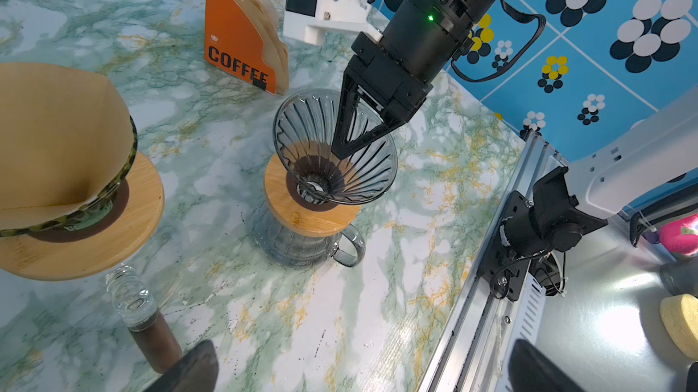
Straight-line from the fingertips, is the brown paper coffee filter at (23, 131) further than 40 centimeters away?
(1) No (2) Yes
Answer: 1
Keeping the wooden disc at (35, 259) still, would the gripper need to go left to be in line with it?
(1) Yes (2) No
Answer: 1
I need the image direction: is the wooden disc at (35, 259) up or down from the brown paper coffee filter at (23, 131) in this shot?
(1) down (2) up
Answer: 1
